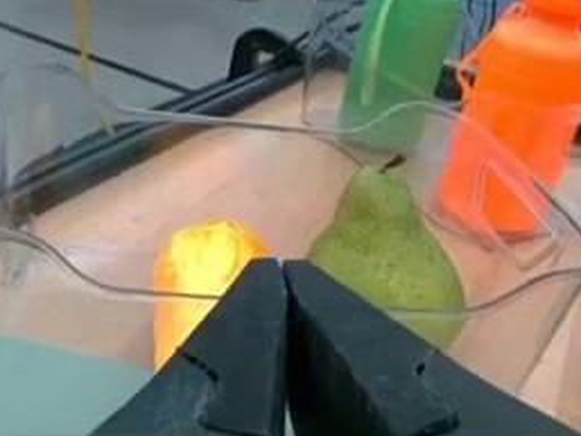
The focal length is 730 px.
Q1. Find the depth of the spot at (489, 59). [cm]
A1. 49.0 cm.

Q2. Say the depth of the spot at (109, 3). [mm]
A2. 3702 mm.

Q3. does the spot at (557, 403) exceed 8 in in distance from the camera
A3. Yes.

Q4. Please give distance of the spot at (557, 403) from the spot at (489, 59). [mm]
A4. 223 mm.

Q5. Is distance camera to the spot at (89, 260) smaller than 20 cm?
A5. No.

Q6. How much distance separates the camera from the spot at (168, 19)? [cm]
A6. 363.8 cm.

